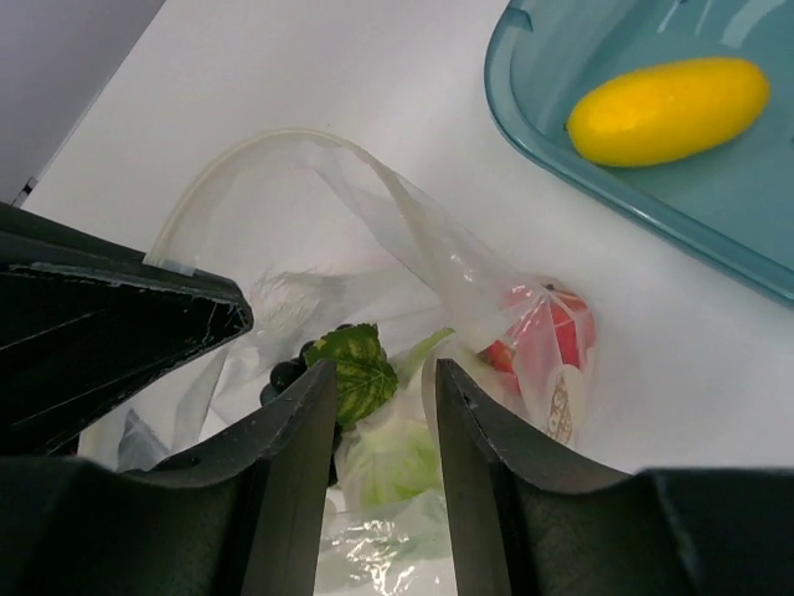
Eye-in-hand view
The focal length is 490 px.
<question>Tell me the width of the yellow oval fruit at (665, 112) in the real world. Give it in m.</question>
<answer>Just about 0.056 m.</answer>
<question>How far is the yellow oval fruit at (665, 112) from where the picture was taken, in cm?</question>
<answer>27.9 cm, roughly.</answer>
